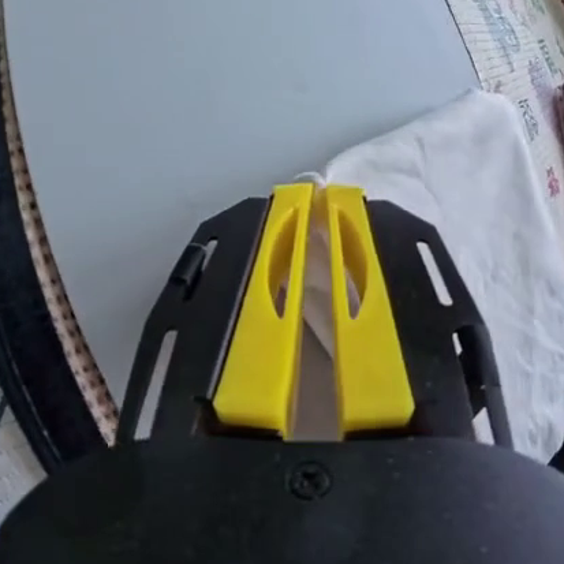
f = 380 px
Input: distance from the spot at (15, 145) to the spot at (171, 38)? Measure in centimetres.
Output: Best guess: 16.7 cm.
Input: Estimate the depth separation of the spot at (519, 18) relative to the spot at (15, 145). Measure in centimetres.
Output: The spot at (519, 18) is farther by 57.0 cm.
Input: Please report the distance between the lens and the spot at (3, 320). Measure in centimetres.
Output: 24.8 cm.
